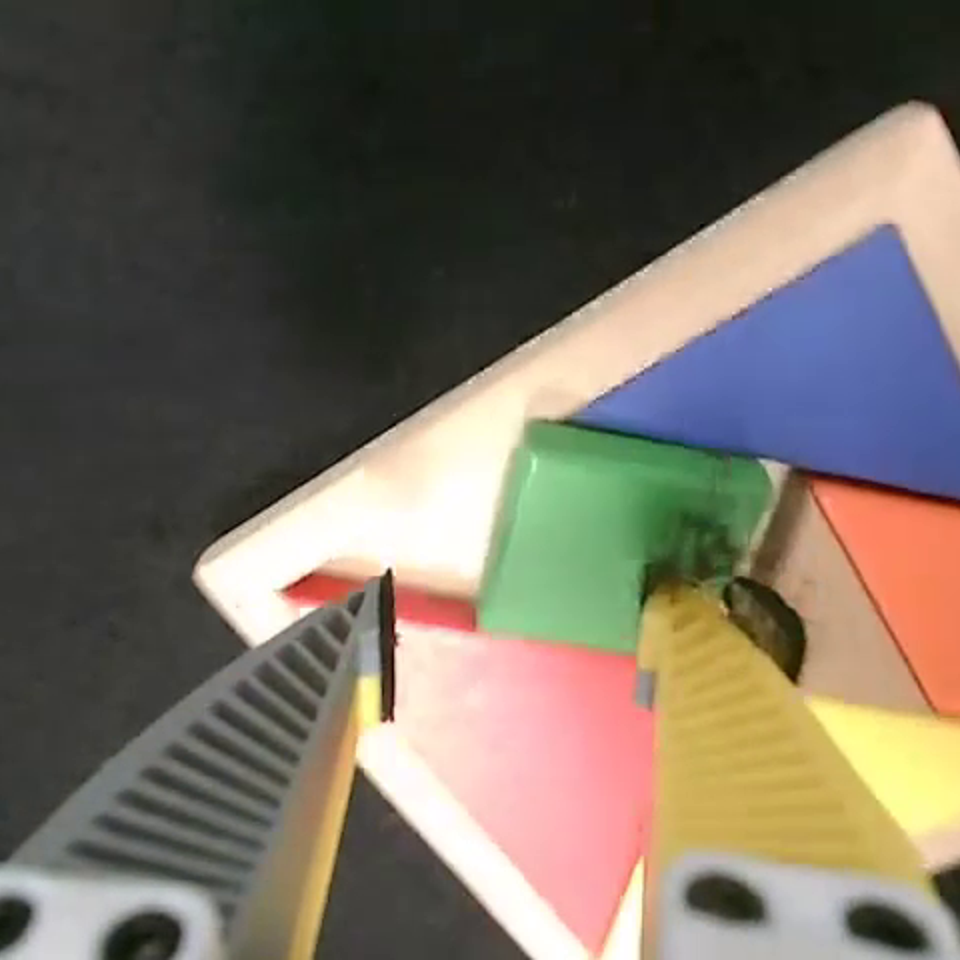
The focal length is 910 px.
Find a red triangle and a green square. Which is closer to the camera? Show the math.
Red triangle: pixel (523, 757), depth ≈ 14.9 cm
Green square: pixel (607, 527), depth ≈ 12.6 cm
Compare the depths: 12.6 < 14.9
Closer to the camera: green square
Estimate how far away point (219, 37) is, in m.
0.109
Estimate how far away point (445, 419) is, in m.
0.125
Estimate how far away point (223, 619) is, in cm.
14.7
